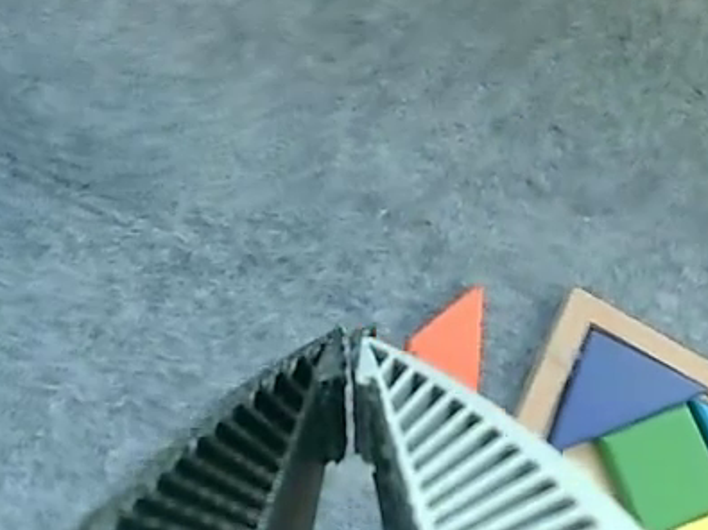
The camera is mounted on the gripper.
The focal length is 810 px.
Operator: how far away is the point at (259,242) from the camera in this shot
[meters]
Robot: 0.289 meters.
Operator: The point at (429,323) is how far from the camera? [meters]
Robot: 0.286 meters.
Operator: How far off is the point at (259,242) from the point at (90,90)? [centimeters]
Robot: 8.3 centimeters.
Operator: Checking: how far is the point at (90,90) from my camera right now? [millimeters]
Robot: 297 millimeters.
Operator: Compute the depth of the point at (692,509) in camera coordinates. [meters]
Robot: 0.272 meters.
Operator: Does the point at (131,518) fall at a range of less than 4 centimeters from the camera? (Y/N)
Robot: N.
